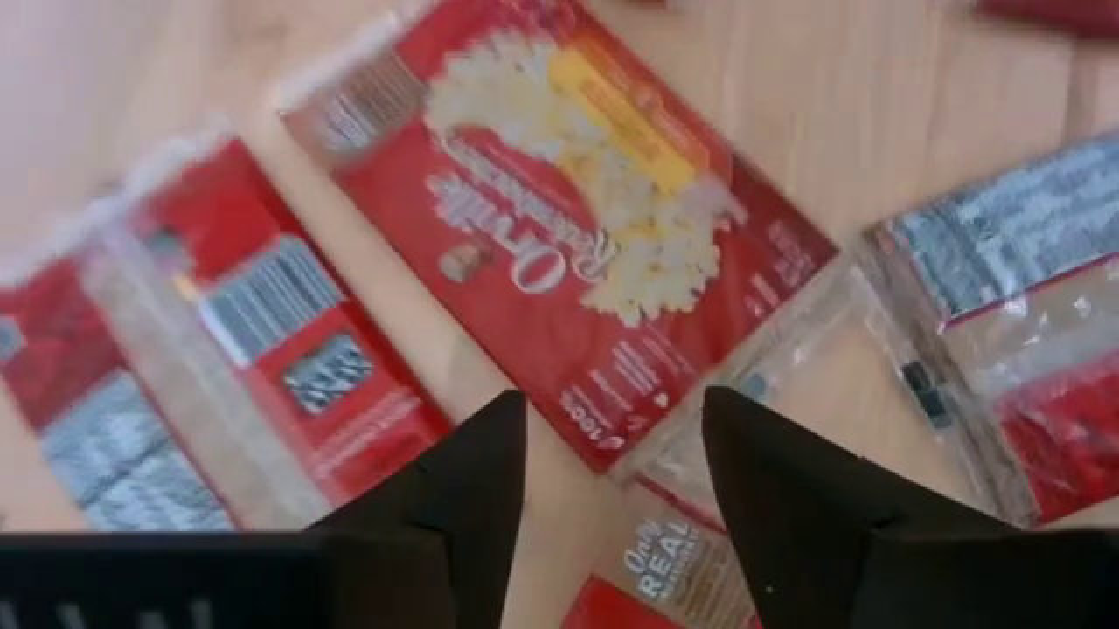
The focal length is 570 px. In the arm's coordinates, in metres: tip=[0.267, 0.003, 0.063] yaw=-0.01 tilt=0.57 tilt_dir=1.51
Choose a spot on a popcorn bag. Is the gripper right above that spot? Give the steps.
Popcorn bag: at (222, 402)
Spot straight below the gripper: (589, 430)
Error right in the picture ≈ -0.112 m
Error up in the picture ≈ 0.008 m
Picture right, in the arm's axes = (cos(yaw), sin(yaw)) = (cos(-0.01), sin(-0.01)) = (1.000, -0.010)
Picture up, in the arm's axes = (-sin(yaw), cos(yaw)) = (0.010, 1.000)
Move = error right * picture right + error up * picture up = -0.112 * (1.000, -0.010) + 0.008 * (0.010, 1.000) = (-0.112, 0.009) m
Target = tip + move = (0.267, 0.003) + (-0.112, 0.009) = (0.155, 0.012) m
Distance to move = sqrt((-0.112)^2 + 0.009^2) = 0.112 m
Lined up (within 0.02 m)? 0.112 >= 0.02, so no
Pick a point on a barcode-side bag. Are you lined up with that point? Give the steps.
Barcode-side bag: at (992, 264)
Spot straight below the gripper: (589, 430)
Error right in the picture ≈ 0.130 m
Error up in the picture ≈ 0.051 m
Picture right, in the arm's axes = (cos(yaw), sin(yaw)) = (cos(-0.01), sin(-0.01)) = (1.000, -0.010)
Picture up, in the arm's axes = (-sin(yaw), cos(yaw)) = (0.010, 1.000)
Move = error right * picture right + error up * picture up = 0.130 * (1.000, -0.010) + 0.051 * (0.010, 1.000) = (0.131, 0.050) m
Target = tip + move = (0.267, 0.003) + (0.131, 0.050) = (0.398, 0.053) m
Distance to move = sqrt(0.131^2 + 0.050^2) = 0.140 m
Lined up (within 0.02 m)? 0.140 >= 0.02, so no
